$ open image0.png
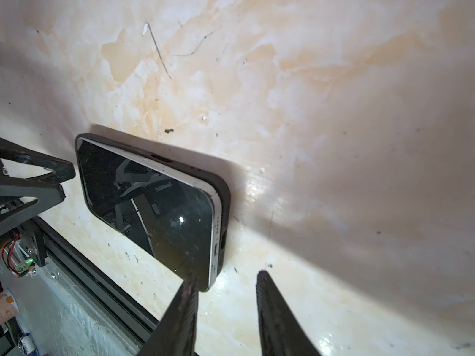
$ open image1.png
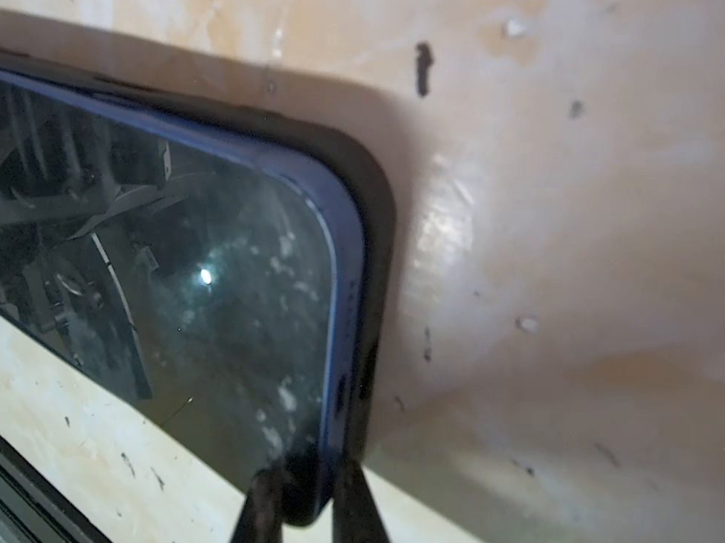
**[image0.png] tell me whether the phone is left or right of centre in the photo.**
left

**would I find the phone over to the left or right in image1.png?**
left

